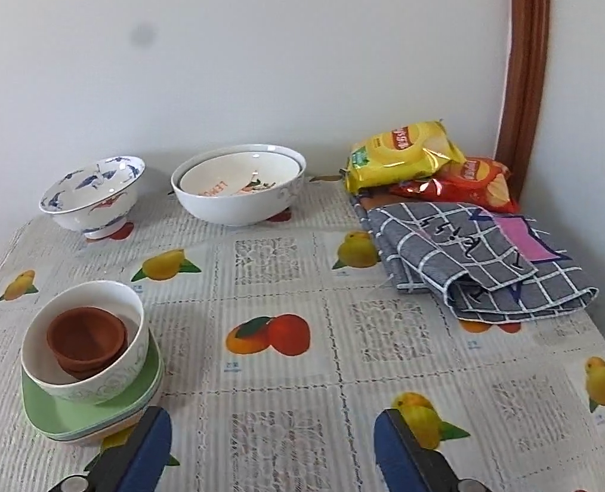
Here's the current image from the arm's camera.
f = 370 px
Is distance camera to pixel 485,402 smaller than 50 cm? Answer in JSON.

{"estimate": true}

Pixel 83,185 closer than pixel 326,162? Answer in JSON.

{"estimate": true}

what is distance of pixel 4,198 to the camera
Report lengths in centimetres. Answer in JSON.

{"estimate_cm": 57.3}

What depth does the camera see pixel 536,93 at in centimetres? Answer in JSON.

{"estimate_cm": 55.6}

